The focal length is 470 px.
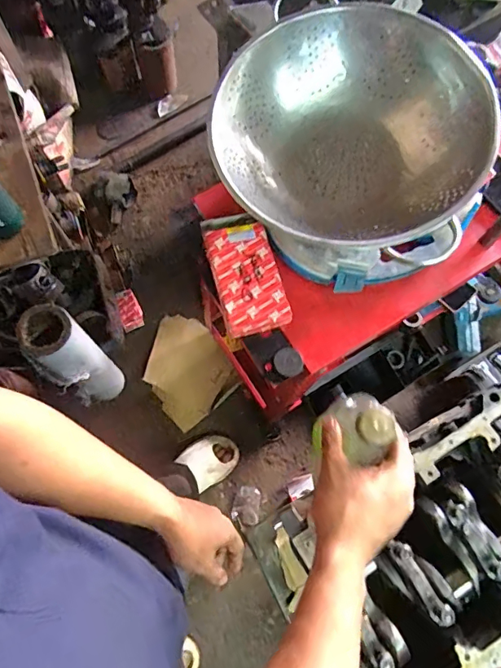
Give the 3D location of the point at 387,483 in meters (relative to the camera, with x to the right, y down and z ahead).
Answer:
(0.113, 0.124, 0.393)

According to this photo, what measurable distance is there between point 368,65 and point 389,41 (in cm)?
4.1

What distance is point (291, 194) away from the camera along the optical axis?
0.678 metres

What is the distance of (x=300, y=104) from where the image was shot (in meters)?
0.687

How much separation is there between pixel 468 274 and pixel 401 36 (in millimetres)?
352

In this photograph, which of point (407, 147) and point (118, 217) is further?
point (118, 217)

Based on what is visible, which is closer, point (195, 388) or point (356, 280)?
point (356, 280)

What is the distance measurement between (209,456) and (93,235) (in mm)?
801

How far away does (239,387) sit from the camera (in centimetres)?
134.5

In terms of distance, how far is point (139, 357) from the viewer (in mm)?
1459

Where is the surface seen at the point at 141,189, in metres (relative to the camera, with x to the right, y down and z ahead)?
(-0.383, -0.507, 1.633)

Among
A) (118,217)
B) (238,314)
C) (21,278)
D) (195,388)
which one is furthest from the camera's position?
(118,217)

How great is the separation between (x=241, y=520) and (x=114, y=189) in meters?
1.088

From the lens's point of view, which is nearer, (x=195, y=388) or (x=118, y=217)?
(x=195, y=388)

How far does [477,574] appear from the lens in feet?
2.270

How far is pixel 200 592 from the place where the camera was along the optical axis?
1.255 metres

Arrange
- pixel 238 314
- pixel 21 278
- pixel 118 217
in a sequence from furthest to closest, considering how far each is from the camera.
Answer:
1. pixel 118 217
2. pixel 21 278
3. pixel 238 314

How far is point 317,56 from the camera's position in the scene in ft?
2.197

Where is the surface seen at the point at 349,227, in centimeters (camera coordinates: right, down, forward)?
(13.5, -14.6, 64.8)

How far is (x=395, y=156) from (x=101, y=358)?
0.763 metres

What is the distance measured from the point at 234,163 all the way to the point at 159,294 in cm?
87.8

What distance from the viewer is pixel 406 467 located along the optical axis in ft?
1.333

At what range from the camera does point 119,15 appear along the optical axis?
151.3 centimetres
